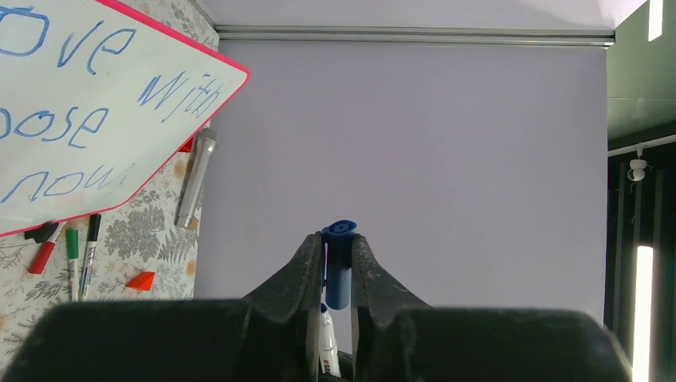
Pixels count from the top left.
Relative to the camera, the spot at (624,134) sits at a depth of 217.8 centimeters.
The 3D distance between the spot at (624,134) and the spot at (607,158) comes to 187.3 centimeters.
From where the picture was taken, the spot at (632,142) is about 213.3 centimeters away.
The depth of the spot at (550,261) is 78.1 centimeters.
